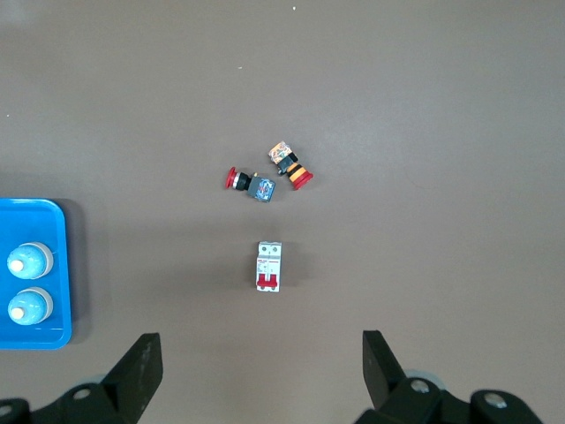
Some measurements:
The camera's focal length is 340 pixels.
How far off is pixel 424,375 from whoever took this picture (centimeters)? Close to 60.7 cm.
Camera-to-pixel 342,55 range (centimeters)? Around 55.1 cm.
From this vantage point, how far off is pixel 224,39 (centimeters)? It's about 55.3 cm away.
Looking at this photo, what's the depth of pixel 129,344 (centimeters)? Looks like 61.6 cm.
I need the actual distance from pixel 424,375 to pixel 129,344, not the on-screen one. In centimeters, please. Approximately 53.5 cm.
